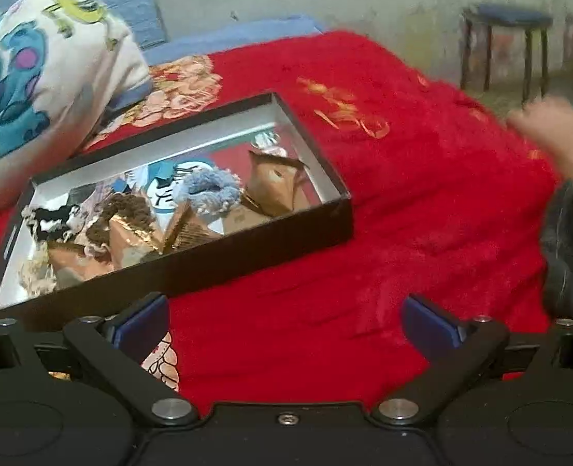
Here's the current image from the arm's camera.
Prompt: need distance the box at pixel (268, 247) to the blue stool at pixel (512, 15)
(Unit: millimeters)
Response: 1092 millimeters.

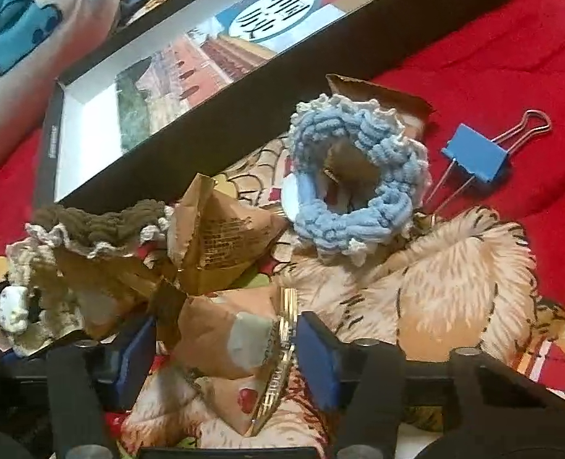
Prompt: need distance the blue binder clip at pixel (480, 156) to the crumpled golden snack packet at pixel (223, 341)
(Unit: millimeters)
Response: 115 millimeters.

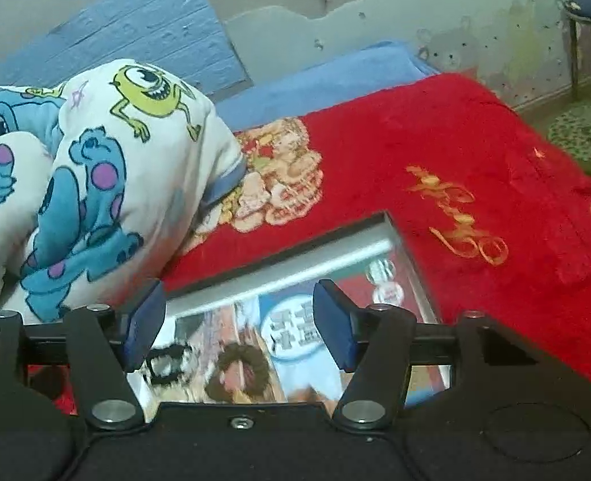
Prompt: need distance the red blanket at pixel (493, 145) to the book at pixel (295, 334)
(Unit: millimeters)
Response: 357 millimeters.

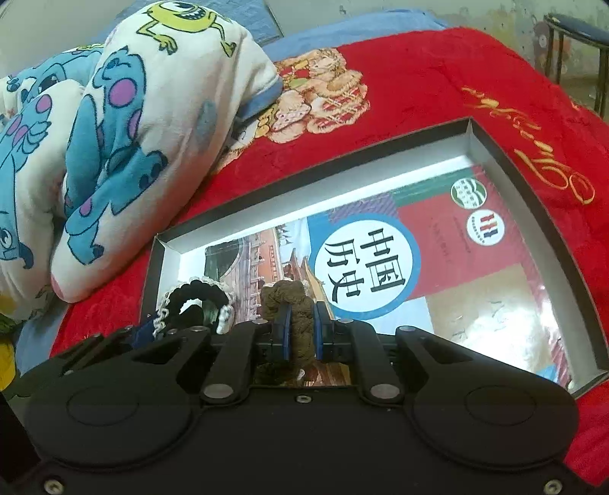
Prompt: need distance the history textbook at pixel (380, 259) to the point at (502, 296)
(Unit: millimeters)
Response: 91 millimeters.

